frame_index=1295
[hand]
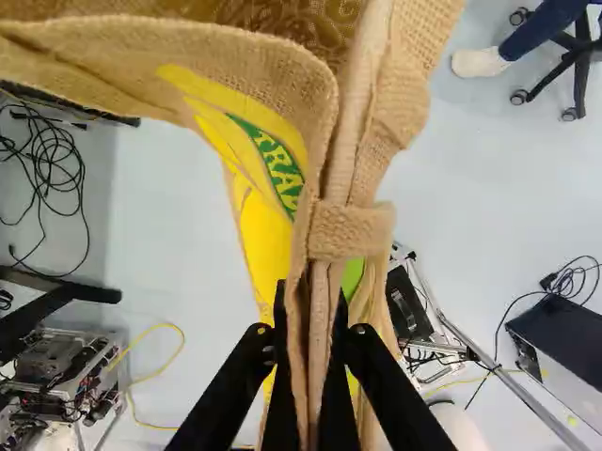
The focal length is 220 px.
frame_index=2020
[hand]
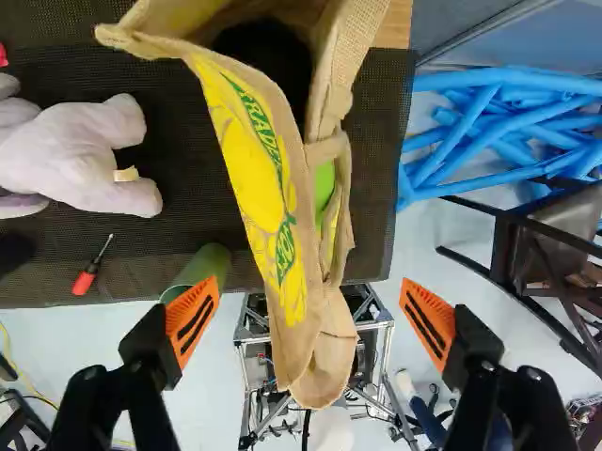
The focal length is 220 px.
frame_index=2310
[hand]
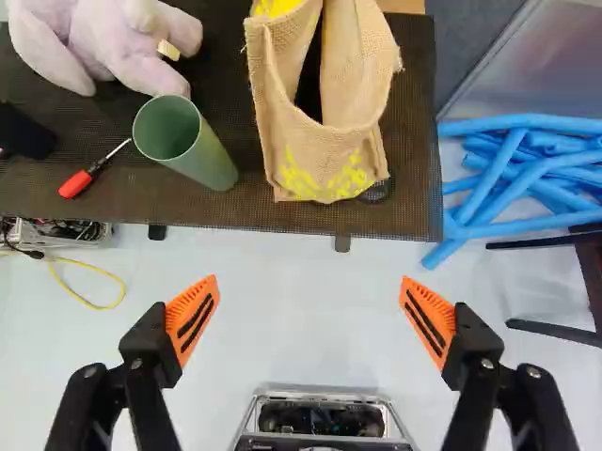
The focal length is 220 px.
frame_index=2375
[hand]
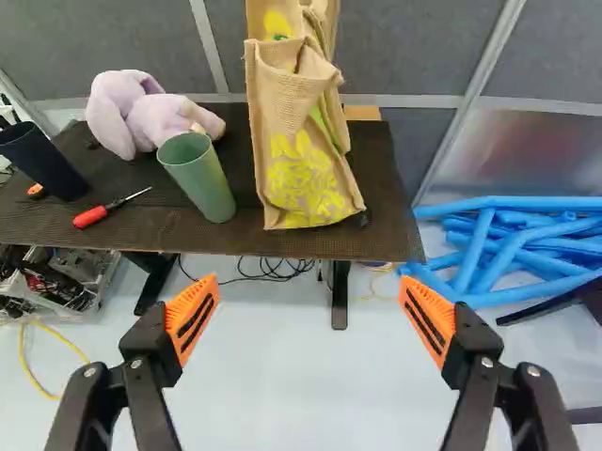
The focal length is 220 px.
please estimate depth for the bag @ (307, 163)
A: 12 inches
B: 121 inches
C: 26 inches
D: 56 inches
A: 12 inches
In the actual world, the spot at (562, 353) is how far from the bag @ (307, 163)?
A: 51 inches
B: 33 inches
A: 51 inches
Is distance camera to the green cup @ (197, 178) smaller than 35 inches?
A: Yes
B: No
A: Yes
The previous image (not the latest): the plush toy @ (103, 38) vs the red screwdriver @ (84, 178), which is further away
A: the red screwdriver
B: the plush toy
A: the red screwdriver
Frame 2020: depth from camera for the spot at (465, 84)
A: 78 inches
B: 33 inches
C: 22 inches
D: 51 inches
B: 33 inches
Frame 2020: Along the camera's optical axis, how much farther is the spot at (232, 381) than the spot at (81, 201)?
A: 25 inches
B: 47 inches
B: 47 inches
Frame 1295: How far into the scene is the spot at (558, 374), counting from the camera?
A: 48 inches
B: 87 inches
A: 48 inches
